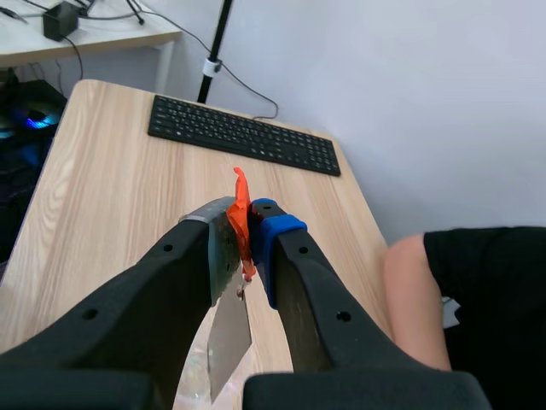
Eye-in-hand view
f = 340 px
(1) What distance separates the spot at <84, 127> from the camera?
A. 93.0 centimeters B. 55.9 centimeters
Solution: B
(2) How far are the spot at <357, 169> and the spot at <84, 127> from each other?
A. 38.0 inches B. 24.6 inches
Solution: B
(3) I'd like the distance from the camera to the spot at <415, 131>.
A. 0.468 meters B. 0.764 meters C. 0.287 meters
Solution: B
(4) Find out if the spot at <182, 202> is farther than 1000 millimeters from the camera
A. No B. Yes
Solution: A
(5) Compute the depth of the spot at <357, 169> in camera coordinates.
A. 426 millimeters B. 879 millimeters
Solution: B
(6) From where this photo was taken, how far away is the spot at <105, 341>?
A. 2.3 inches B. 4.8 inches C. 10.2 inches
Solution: A
